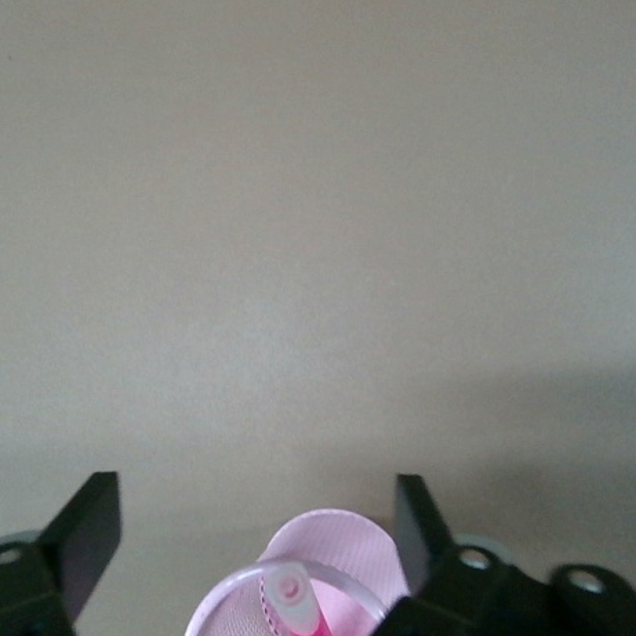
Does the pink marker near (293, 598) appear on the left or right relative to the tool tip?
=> right
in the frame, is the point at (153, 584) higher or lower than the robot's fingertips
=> lower
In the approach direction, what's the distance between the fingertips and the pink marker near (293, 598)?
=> roughly 22 millimetres
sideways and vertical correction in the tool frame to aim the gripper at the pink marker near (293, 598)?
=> right by 11 millimetres / down by 43 millimetres
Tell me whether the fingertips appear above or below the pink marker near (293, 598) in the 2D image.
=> above
